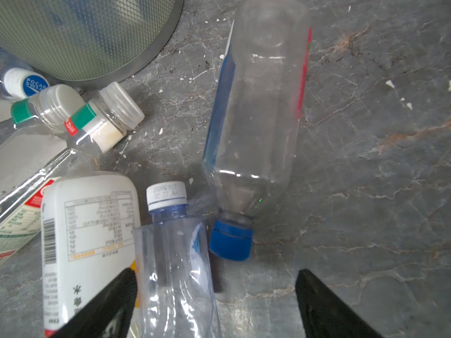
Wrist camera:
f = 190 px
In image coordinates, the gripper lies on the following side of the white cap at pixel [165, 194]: right.
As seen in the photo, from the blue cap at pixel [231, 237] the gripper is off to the left.
